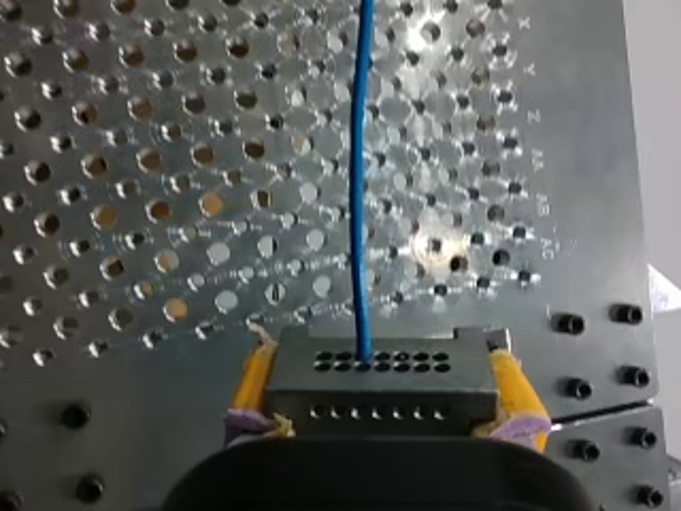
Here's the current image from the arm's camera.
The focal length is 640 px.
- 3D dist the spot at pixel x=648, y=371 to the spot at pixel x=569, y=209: 0.084 m.
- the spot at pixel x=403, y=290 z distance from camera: 0.272 m.
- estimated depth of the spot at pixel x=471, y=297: 0.277 m.
